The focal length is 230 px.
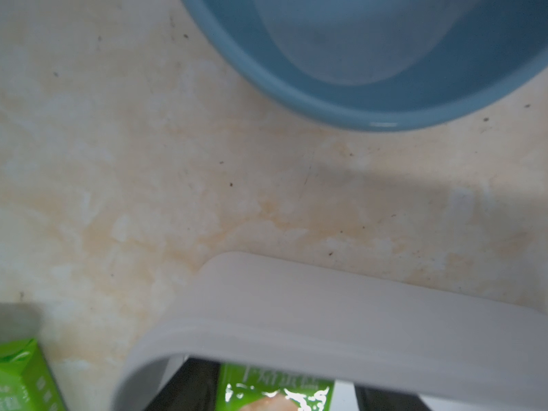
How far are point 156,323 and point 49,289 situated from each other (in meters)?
0.05

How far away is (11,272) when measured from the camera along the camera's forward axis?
10.6 centimetres

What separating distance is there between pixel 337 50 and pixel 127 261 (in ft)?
0.40

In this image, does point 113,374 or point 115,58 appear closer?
point 115,58

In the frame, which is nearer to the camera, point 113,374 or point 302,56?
point 302,56

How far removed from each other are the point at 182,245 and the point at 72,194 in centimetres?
5.1

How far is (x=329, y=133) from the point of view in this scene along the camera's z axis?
3.68 inches

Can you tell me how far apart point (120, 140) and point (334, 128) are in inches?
3.45

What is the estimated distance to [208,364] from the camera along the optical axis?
0.08 m

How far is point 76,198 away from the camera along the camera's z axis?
10.0cm

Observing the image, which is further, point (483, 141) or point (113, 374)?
point (113, 374)

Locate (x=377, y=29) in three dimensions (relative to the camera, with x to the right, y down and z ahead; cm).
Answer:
(3.8, -6.0, 8.6)

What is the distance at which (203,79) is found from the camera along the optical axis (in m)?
0.09

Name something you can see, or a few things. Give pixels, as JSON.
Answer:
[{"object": "box wall", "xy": [333, 321]}, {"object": "packet", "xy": [276, 391]}]

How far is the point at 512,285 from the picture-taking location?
10.2 centimetres

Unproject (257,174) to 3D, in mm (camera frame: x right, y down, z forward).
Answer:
(-7, -12, 97)

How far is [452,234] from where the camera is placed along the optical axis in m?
0.10

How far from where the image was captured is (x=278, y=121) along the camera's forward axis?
0.306 ft
